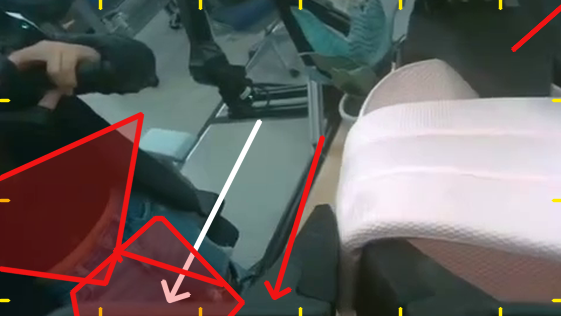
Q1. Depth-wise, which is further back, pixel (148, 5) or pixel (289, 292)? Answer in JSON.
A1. {"value": "pixel (148, 5)"}

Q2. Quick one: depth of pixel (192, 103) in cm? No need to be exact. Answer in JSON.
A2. {"value_cm": 322}

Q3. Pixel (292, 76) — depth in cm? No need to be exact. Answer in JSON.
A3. {"value_cm": 267}

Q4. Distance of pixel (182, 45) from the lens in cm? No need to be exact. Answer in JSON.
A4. {"value_cm": 433}

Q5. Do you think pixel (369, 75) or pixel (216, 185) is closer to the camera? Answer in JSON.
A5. {"value": "pixel (369, 75)"}

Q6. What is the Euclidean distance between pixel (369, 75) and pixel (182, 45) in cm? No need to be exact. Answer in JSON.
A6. {"value_cm": 418}

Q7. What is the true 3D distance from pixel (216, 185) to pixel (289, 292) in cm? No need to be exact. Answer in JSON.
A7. {"value_cm": 227}

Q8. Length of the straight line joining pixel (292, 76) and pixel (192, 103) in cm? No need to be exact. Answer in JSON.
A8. {"value_cm": 99}

